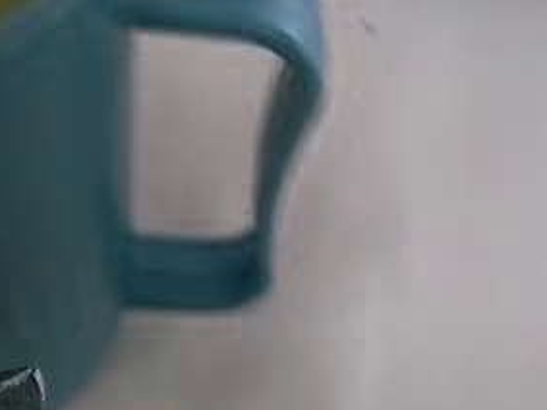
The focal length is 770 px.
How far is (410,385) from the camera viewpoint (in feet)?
0.513

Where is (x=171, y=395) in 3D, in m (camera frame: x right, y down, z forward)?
(-0.020, 0.038, 0.147)

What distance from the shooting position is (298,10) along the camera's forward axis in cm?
10.3

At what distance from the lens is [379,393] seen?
15.4 cm

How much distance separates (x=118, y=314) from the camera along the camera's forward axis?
144 mm

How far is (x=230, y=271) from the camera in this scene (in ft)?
0.461

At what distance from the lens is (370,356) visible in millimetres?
159

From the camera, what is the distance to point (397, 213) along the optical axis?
0.184m

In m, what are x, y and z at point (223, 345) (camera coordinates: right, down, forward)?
(-0.010, 0.029, 0.156)

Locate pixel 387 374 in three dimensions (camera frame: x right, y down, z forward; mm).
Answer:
(24, 35, 157)

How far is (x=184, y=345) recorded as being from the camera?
0.154 metres

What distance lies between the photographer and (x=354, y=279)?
0.171m
